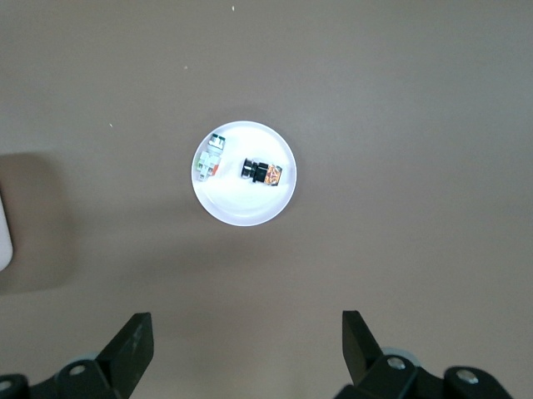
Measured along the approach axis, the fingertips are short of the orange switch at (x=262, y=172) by 417 millimetres.
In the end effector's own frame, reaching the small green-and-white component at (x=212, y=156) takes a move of 79 millimetres left, 89 millimetres up and 395 millimetres forward.
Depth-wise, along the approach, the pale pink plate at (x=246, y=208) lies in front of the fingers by 429 millimetres.
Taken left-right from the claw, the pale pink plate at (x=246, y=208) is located 26 millimetres left.
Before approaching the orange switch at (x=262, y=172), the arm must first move 5 millimetres right and 62 millimetres up.
